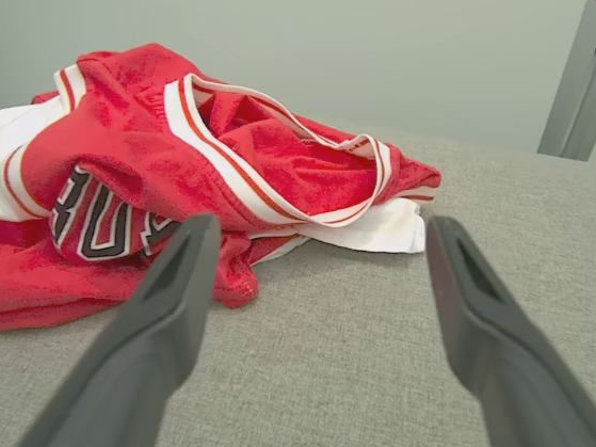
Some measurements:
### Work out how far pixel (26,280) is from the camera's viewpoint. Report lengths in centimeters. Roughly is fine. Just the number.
25

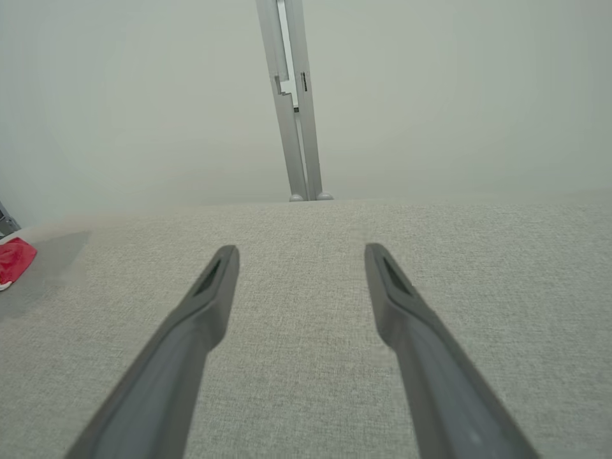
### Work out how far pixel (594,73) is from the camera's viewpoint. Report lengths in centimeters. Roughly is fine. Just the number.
54

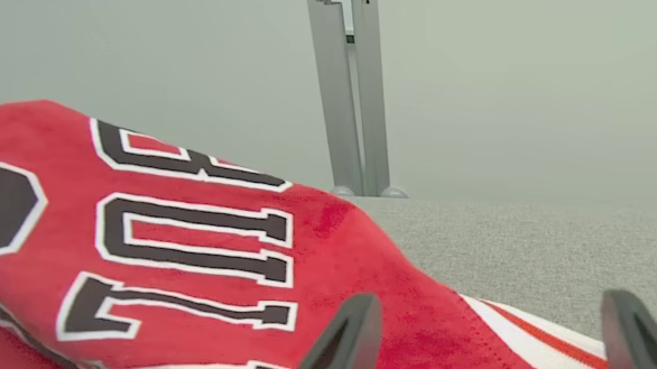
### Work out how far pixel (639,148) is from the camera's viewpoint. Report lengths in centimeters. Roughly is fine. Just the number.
63

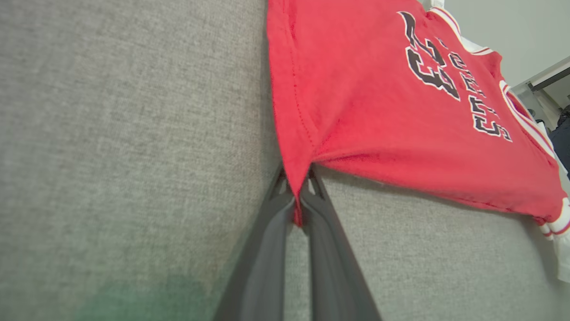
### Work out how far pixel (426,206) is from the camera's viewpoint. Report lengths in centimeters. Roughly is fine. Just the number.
14

